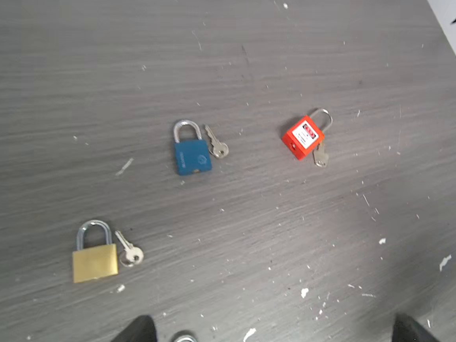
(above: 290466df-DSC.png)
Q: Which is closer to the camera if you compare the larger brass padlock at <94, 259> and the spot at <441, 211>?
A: the larger brass padlock at <94, 259>
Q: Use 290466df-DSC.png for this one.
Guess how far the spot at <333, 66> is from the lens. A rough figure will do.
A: 43 cm
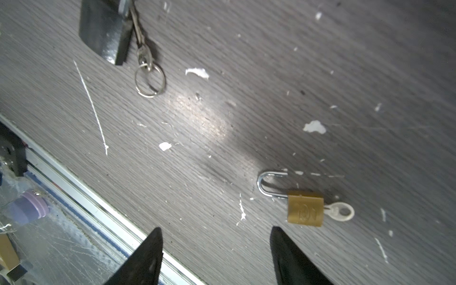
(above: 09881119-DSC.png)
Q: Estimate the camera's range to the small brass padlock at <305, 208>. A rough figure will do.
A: 10 cm
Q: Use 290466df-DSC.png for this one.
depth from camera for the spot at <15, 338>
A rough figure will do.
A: 25 cm
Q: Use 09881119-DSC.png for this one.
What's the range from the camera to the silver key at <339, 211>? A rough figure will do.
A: 10 cm
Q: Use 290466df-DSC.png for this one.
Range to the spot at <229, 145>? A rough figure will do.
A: 34 cm
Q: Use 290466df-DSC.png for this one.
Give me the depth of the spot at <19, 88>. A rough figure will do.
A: 32 cm
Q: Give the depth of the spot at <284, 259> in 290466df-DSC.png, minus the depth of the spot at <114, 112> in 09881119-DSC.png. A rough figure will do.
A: 17 cm
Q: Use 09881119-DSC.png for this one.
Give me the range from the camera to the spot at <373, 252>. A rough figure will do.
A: 10 cm
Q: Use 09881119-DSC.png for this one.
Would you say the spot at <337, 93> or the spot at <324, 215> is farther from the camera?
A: the spot at <324, 215>
